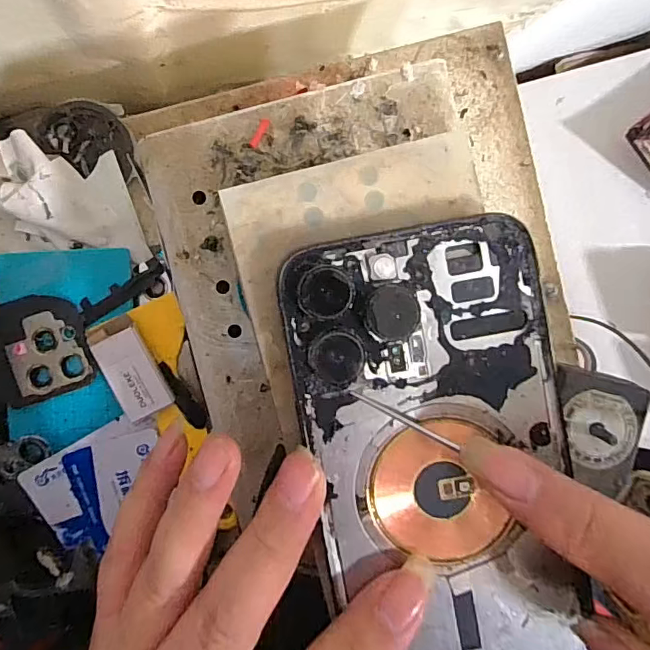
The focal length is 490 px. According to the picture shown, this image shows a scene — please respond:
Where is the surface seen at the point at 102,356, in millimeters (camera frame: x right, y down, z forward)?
(-119, 16, 249)

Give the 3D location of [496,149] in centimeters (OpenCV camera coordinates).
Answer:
(9.7, -10.3, 28.5)

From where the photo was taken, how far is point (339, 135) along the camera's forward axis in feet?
0.646

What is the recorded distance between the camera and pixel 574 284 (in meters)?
0.821

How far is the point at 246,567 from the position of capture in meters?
0.152

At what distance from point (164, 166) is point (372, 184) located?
92mm

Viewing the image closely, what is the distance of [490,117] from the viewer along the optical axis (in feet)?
0.922

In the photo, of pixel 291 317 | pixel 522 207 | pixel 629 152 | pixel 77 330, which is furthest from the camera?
pixel 629 152

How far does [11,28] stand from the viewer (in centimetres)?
22.4

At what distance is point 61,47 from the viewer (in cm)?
25.5

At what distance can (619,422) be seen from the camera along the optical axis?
0.954 feet

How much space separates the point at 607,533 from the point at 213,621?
0.348 feet

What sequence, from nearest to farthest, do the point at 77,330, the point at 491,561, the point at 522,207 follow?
the point at 491,561, the point at 77,330, the point at 522,207

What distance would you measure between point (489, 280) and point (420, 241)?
24 millimetres

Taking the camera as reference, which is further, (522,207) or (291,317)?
(522,207)

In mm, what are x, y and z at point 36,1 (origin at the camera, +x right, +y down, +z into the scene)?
(-148, -167, 208)

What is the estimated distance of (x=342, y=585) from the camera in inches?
6.54

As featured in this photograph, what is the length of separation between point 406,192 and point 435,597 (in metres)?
0.125

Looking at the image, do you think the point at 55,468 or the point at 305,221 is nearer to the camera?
the point at 305,221

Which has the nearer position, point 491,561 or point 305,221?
point 305,221

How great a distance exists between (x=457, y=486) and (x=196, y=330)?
11.2 centimetres

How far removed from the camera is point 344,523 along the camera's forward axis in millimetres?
163

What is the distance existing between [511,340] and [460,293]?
0.021 m
